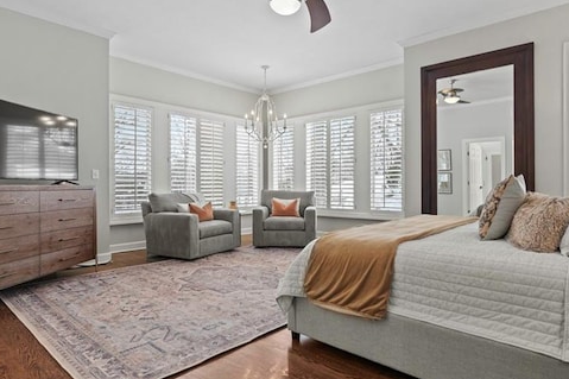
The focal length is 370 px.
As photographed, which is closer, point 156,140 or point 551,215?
point 551,215

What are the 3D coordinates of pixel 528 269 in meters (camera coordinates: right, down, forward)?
(1.02, 0.33, 1.52)

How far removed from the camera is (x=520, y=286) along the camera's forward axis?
1.51 meters

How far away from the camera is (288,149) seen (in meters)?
7.32

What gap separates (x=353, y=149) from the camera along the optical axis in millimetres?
6311

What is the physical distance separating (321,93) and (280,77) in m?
0.80

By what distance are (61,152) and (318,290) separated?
10.9 feet

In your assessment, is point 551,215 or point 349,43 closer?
point 551,215

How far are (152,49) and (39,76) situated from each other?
151 cm

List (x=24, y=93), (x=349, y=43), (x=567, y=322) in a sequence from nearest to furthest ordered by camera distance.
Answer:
(x=567, y=322)
(x=24, y=93)
(x=349, y=43)

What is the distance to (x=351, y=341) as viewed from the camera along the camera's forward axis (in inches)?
81.9

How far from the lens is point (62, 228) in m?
3.77

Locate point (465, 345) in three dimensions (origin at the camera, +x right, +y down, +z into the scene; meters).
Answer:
(0.81, 0.70, 1.65)

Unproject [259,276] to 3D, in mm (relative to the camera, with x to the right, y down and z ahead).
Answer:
(-254, 907, 3973)

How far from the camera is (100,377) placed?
6.53 feet

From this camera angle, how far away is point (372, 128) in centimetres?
605

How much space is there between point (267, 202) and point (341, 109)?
207 cm

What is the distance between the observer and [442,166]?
4.56 metres

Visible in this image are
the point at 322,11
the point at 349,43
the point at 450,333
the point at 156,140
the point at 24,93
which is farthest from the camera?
the point at 156,140

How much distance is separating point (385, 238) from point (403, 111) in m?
3.93

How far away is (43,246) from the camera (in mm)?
3558

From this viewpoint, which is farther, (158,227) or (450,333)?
(158,227)

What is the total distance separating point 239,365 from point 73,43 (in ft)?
13.7
